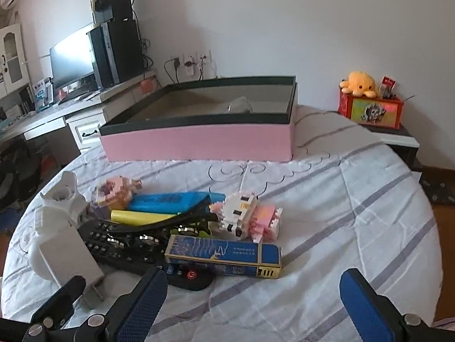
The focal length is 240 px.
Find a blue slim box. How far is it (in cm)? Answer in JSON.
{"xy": [224, 257], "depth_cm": 15.5}
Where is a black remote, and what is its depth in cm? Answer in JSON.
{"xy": [131, 253], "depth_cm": 17.1}
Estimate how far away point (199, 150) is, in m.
0.286
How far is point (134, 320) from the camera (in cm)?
7.5
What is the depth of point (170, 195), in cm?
22.3
